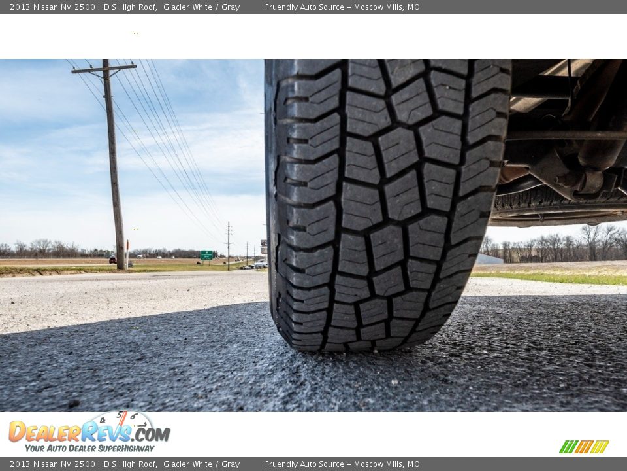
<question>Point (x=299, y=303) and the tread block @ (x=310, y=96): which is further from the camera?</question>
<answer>point (x=299, y=303)</answer>
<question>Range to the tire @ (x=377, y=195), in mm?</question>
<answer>425 millimeters</answer>
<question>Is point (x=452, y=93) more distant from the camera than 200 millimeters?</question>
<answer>yes</answer>
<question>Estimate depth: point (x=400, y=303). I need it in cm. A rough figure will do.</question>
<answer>49 centimeters</answer>
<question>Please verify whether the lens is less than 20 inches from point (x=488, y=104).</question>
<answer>yes</answer>
